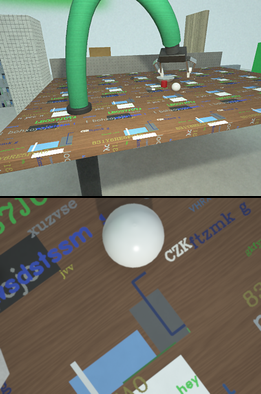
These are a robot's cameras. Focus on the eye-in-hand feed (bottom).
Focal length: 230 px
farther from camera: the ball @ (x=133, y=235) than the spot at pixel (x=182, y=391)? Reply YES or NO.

NO.

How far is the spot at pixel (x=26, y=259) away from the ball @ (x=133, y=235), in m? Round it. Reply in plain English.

Straight-line distance, the spot at pixel (x=26, y=259) to the ball @ (x=133, y=235): 0.09 m.

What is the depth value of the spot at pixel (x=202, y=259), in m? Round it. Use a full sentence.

The estimated depth of the spot at pixel (x=202, y=259) from the camera is 0.18 m.

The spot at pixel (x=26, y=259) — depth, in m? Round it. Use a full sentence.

Looking through the camera, the spot at pixel (x=26, y=259) is about 0.18 m away.

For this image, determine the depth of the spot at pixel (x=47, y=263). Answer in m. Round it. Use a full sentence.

Along the camera's viewing axis, the spot at pixel (x=47, y=263) is 0.18 m out.

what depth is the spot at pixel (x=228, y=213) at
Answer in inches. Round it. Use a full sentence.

The depth of the spot at pixel (x=228, y=213) is 7 in.

